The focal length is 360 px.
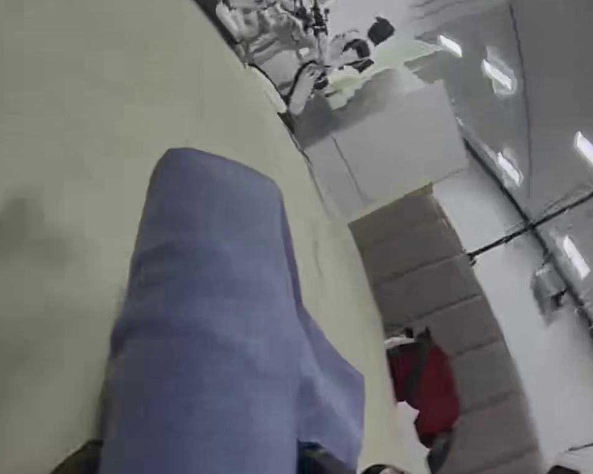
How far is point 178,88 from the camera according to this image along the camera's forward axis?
1.090ft

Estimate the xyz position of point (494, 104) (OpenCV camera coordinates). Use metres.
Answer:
(4.686, -3.067, 7.290)

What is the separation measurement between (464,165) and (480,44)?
15.572ft

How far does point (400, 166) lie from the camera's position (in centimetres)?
351.5

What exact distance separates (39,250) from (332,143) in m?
3.350

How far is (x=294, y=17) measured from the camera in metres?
3.096

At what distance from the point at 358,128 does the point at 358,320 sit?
280.9cm

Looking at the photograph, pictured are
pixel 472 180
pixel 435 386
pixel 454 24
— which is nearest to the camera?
pixel 435 386

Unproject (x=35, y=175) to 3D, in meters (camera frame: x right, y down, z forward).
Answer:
(-0.105, -0.029, 0.118)

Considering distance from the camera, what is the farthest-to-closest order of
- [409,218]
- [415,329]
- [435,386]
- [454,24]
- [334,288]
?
1. [454,24]
2. [409,218]
3. [415,329]
4. [435,386]
5. [334,288]

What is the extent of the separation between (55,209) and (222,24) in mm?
3633

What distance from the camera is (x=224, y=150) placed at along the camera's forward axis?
36.9 centimetres

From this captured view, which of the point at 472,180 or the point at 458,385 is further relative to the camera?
the point at 472,180

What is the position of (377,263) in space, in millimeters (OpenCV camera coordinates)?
(288, 89, 1245)

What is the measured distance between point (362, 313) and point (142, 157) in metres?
0.675

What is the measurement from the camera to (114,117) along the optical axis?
196 mm

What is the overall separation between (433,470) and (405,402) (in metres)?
0.211

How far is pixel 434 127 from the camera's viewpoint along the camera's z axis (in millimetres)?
3272

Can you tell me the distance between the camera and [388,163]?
3487 millimetres

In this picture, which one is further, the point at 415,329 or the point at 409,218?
the point at 409,218

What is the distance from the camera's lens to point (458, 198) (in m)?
7.744

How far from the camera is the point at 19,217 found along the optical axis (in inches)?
4.05

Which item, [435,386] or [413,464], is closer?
[413,464]
